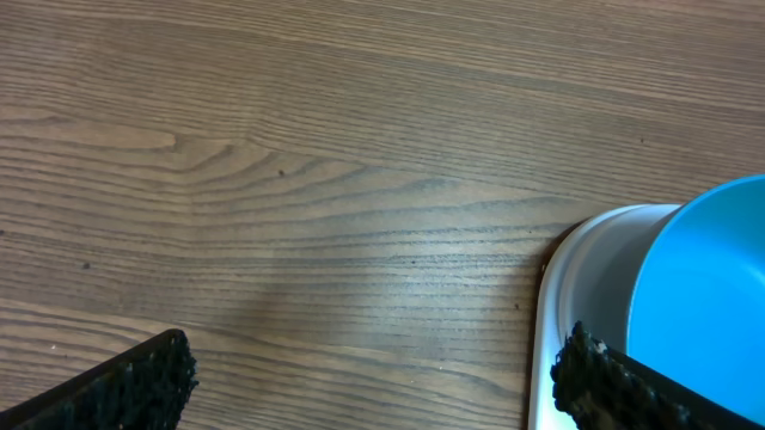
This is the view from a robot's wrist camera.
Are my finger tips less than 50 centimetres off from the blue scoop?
Yes.

